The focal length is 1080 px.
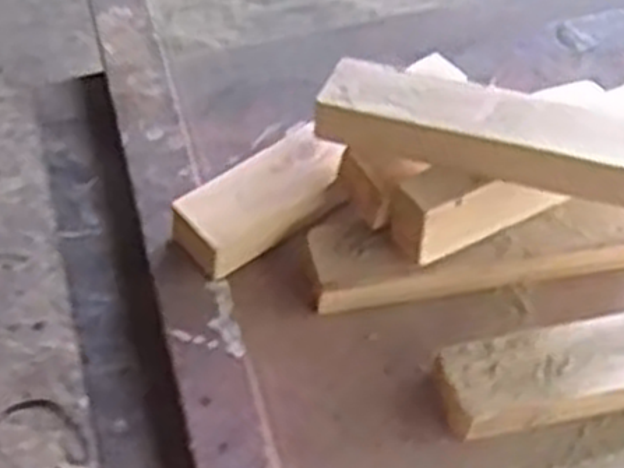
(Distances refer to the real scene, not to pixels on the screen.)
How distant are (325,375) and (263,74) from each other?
311 millimetres

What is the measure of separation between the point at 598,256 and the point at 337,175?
203mm

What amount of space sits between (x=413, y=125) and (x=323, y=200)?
0.10m

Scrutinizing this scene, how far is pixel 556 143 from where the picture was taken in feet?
2.51

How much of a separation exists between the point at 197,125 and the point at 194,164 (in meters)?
0.05

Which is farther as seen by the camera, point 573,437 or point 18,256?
point 18,256

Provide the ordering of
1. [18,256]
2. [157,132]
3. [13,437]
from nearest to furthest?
[157,132], [13,437], [18,256]

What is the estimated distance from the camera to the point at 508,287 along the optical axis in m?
0.85

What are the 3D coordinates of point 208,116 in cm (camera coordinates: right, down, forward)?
(-8.9, -10.1, 93.2)

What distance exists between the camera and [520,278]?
83.4 cm

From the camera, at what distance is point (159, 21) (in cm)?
224.6

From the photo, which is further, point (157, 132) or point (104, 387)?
point (157, 132)

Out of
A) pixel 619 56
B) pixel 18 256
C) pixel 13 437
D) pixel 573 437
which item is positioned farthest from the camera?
pixel 18 256

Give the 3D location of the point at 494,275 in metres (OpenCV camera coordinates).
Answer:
(0.135, 0.031, 0.823)

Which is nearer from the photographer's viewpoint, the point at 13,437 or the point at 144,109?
the point at 144,109

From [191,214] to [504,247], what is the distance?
23.4cm

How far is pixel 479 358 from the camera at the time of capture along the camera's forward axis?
0.77m

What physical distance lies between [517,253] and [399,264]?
0.284ft

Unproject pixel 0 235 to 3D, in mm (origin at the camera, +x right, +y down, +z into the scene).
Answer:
(-597, 2, 2035)

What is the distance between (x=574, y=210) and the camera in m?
0.85

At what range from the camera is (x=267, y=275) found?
2.707ft

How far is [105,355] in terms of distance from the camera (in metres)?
0.80

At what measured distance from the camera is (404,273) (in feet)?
2.66
